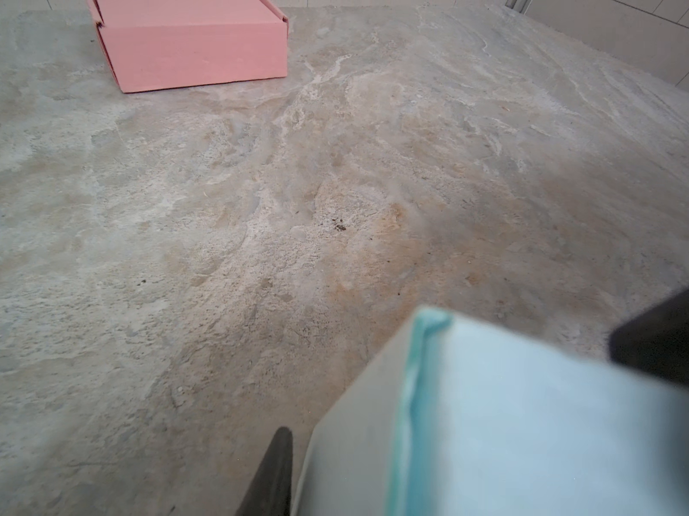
> which is deeper the surface at (184, 209) or the closed pink box at pixel (195, 44)
The closed pink box at pixel (195, 44)
> camera to the surface at (542, 59) distance pls
46.1cm
> Estimate the distance between the camera and the surface at (199, 375).
11.7cm
> which of the surface at (227, 205) and the surface at (589, 264) does the camera see from farther away
The surface at (589, 264)
> Camera-to-surface at (387, 47) range?
39.2cm
> Compute the norm of the vector from the closed pink box at pixel (195, 44) to the surface at (199, 375).
25.2cm
> Work out how far the surface at (184, 209) is from the surface at (227, 205).
2.5cm
